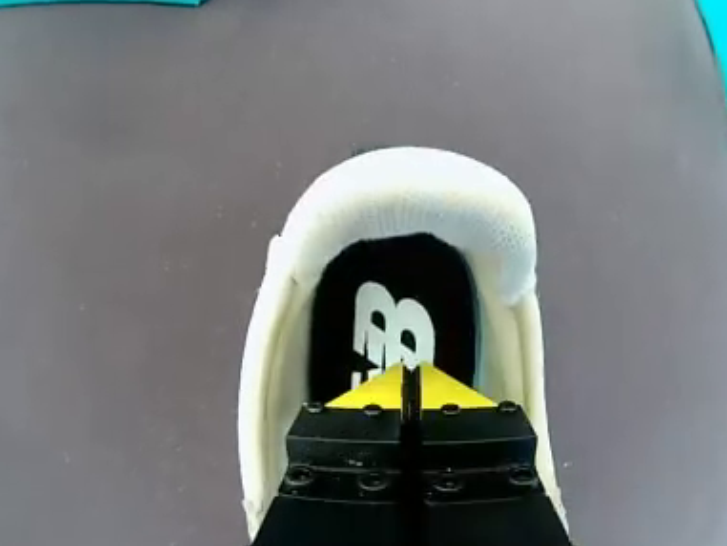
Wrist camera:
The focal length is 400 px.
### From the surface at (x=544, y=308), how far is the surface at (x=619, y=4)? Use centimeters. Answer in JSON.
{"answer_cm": 25.1}

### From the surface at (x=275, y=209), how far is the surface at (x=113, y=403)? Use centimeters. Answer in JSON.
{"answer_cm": 12.6}

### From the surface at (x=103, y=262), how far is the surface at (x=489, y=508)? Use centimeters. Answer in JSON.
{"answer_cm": 18.6}

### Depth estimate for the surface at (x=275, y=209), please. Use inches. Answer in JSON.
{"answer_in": 6.9}

